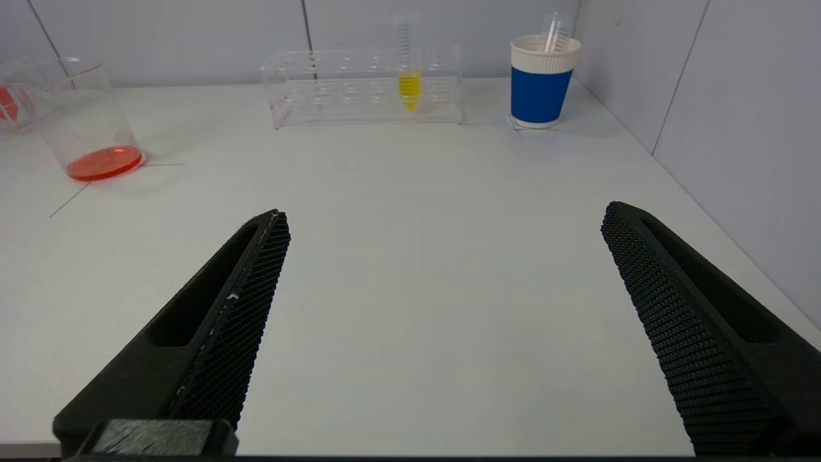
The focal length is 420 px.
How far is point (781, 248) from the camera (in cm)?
28.5
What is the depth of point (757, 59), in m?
0.300
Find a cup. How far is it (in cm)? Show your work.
Pixel: (542, 69)
Opposite edges: (545, 128), (546, 52)
Size in pixels = √((546 − 545)² + (128 − 52)²) = 76 px
Actual size ≈ 8.7 cm
Distance = focal length × actual size ÷ size in pixels = 420 × 8.7 ÷ 76 = 48.1 cm
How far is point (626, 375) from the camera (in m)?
0.234
